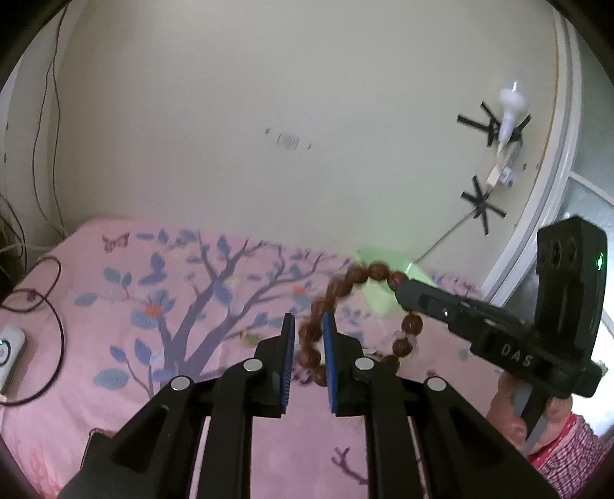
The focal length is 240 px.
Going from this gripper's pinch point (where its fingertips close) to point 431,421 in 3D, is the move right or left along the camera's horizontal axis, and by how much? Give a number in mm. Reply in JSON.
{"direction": "right", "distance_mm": 38}

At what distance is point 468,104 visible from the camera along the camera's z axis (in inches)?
13.46

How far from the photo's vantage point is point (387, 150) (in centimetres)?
39.6

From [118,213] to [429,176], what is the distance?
2.195 feet

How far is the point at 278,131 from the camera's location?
1.164 feet

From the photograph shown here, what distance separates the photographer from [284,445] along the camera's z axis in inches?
6.85

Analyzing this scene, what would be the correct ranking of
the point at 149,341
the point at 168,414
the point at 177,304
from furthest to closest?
the point at 177,304, the point at 149,341, the point at 168,414

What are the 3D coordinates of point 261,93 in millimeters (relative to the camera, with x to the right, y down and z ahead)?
(-76, -278, 312)

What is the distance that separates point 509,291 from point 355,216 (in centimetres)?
61.4

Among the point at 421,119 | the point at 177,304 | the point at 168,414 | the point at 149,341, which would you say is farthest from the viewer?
the point at 421,119

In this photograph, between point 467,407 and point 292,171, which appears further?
point 292,171

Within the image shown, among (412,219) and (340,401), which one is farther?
(412,219)

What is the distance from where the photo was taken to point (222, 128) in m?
0.335

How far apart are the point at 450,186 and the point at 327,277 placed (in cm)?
35.5

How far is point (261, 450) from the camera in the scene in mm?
164

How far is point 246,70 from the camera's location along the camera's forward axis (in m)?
0.284

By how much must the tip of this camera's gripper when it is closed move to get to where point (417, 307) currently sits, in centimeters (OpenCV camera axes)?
(7.5, -0.3, 1.6)

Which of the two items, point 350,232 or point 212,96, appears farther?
point 350,232

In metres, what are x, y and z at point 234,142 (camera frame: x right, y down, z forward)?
(-0.125, -0.204, 0.353)

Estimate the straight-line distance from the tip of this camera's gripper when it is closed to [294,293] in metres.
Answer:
0.254

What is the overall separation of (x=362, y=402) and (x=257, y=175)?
0.399 m

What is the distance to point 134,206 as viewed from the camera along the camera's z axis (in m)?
0.375

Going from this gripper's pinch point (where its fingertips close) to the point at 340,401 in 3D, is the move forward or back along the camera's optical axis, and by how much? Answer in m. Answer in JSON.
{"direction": "back", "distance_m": 0.065}

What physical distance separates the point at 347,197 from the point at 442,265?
1.170 ft

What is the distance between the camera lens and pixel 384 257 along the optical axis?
0.516 m

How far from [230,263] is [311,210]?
181 mm

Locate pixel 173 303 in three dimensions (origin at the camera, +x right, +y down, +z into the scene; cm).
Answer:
(-18.1, 5.6, 27.7)
